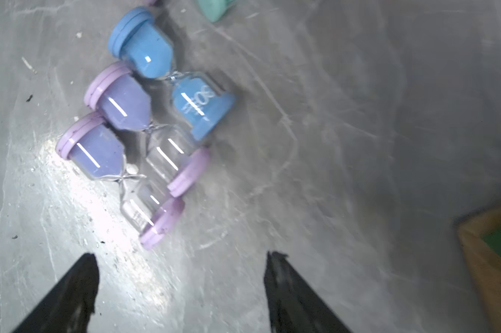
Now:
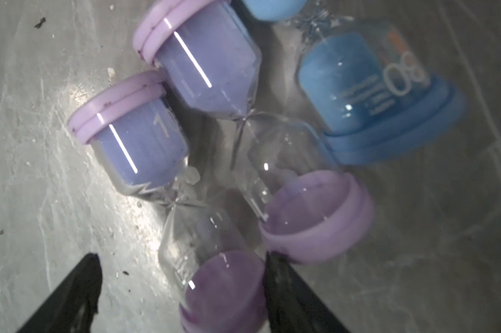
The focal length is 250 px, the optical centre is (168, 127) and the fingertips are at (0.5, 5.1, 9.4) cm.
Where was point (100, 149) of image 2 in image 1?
[75, 159]
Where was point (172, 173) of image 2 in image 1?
[117, 164]
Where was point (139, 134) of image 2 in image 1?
[95, 145]
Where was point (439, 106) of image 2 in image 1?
[218, 106]
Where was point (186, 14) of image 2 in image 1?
[108, 83]
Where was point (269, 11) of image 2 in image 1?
[151, 74]
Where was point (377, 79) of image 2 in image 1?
[194, 99]
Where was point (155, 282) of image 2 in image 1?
[122, 242]
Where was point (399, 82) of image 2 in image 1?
[202, 99]
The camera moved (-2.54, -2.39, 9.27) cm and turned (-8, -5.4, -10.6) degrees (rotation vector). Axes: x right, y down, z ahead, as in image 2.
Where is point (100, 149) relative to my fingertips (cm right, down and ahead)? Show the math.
Match in image 1: (75, 159)
Lens distortion: small
Corrected for the turn = (75, 159) rotated by (8, 5.4, 10.6) degrees = (100, 109)
Disparity in y = 109 − 149 = -40 px
Pixels from centre = 109 − 127 = -18 px
Depth = (focal length × move down − pixels from centre × move ahead) / disparity = (250 × (-2.39) − (-18) × 9.27) / (-40) = (-597.5 − (-166.86)) / (-40) = -430.64 / (-40) = 10.8 cm
Right of the camera = (x − centre x) × depth / focal length = (100 − 168) × 10.8 / 250 = -2.9 cm
Down from the camera = (y − centre y) × depth / focal length = (149 − 127) × 10.8 / 250 = 1.0 cm
From the fingertips = (right, down, depth) − fingertips = (-2.9, 1.0, 10.8) − (0.5, 5.1, 9.4) = (-3.4, -4.1, 1.4) cm
Between the fingers? no
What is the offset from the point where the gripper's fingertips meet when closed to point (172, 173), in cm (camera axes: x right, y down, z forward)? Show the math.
Match in image 1: (117, 164)
Lens distortion: small
Corrected for the turn = (117, 164) rotated by (8, 5.4, 10.6) degrees = (139, 121)
Disparity in y = 121 − 173 = -52 px
Pixels from centre = 121 − 127 = -6 px
Depth = (focal length × move down − pixels from centre × move ahead) / disparity = (250 × (-2.39) − (-6) × 9.27) / (-52) = (-597.5 − (-55.62)) / (-52) = -541.88 / (-52) = 10.4 cm
Right of the camera = (x − centre x) × depth / focal length = (172 − 168) × 10.4 / 250 = 0.2 cm
Down from the camera = (y − centre y) × depth / focal length = (173 − 127) × 10.4 / 250 = 1.9 cm
From the fingertips = (right, down, depth) − fingertips = (0.2, 1.9, 10.4) − (0.5, 5.1, 9.4) = (-0.3, -3.2, 1.0) cm
Between the fingers? no
